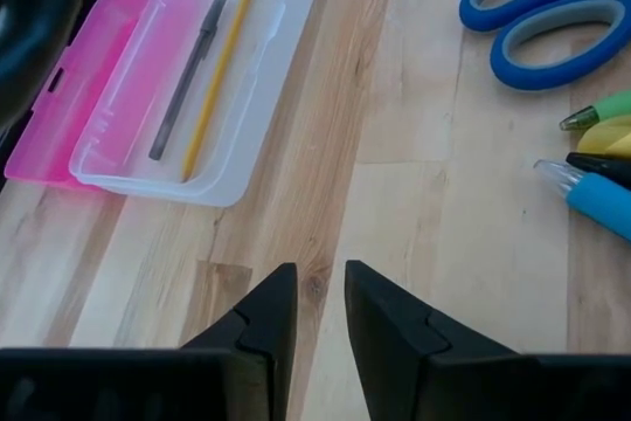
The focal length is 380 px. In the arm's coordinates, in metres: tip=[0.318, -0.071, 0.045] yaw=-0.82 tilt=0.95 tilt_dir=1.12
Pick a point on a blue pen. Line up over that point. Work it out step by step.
Blue pen: pixel (621, 211)
Spot straight below the gripper: (376, 322)
Error right in the picture ≈ 0.086 m
Error up in the picture ≈ 0.021 m
Picture right, in the arm's axes = (cos(yaw), sin(yaw)) = (cos(-0.82), sin(-0.82)) = (0.682, -0.731)
Picture up, in the arm's axes = (-sin(yaw), cos(yaw)) = (0.731, 0.682)
Move = error right × picture right + error up × picture up = 0.086 × (0.682, -0.731) + 0.021 × (0.731, 0.682) = (0.074, -0.049) m
New position = tip + move = (0.318, -0.071) + (0.074, -0.049) = (0.392, -0.120) m
Length of the move = √(0.074² + (-0.049)²) = 0.089 m
Lined up before moving (within 0.02 m)? 0.089 ≥ 0.02, so no
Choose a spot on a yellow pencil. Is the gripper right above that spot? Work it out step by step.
Yellow pencil: pixel (210, 99)
Spot straight below the gripper: (376, 322)
Error right in the picture ≈ -0.093 m
Error up in the picture ≈ 0.158 m
Picture right, in the arm's axes = (cos(yaw), sin(yaw)) = (cos(-0.82), sin(-0.82)) = (0.682, -0.731)
Picture up, in the arm's axes = (-sin(yaw), cos(yaw)) = (0.731, 0.682)
Move = error right × picture right + error up × picture up = -0.093 × (0.682, -0.731) + 0.158 × (0.731, 0.682) = (0.052, 0.176) m
New position = tip + move = (0.318, -0.071) + (0.052, 0.176) = (0.370, 0.105) m
Length of the move = √(0.052² + 0.176²) = 0.184 m
Lined up (within 0.02 m)? 0.184 ≥ 0.02, so no
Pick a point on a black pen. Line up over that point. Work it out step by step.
Black pen: pixel (208, 29)
Spot straight below the gripper: (376, 322)
Error right in the picture ≈ -0.101 m
Error up in the picture ≈ 0.234 m
Picture right, in the arm's axes = (cos(yaw), sin(yaw)) = (cos(-0.82), sin(-0.82)) = (0.682, -0.731)
Picture up, in the arm's axes = (-sin(yaw), cos(yaw)) = (0.731, 0.682)
Move = error right × picture right + error up × picture up = -0.101 × (0.682, -0.731) + 0.234 × (0.731, 0.682) = (0.102, 0.233) m
New position = tip + move = (0.318, -0.071) + (0.102, 0.233) = (0.420, 0.162) m
Length of the move = √(0.102² + 0.233²) = 0.254 m
Lined up before moving (within 0.02 m)? 0.254 ≥ 0.02, so no
